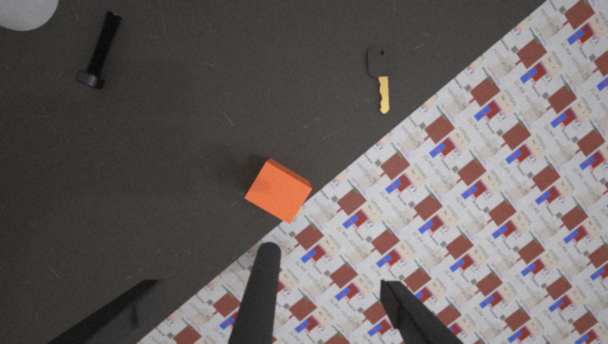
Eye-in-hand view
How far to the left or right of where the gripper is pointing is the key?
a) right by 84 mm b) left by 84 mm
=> a
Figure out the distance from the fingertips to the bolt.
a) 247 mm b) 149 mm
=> a
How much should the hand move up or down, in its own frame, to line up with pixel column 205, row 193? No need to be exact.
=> Up by 3 mm.
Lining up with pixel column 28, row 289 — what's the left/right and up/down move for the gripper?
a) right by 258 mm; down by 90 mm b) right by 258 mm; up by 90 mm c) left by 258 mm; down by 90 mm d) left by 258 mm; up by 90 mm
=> c
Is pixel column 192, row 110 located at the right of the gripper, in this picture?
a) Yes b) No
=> b
